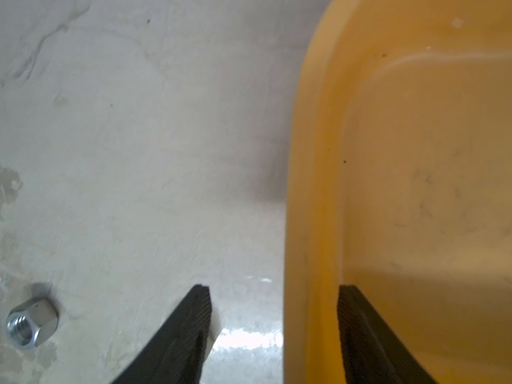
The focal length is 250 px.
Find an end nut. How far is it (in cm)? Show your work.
Location: (32, 321)
Edges: (19, 305), (44, 341)
Apparent size = √((44 − 19)² + (341 − 305)²) = 44 px
True size ≈ 2.6 cm
Distance from the camera = focal length × true size / apparent size = 250 × 2.6 / 44 = 14.8 cm
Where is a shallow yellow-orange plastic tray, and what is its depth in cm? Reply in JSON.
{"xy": [461, 182], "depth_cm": 11.3}
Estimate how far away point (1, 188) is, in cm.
16.3
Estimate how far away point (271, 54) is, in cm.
12.5
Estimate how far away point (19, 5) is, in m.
0.151
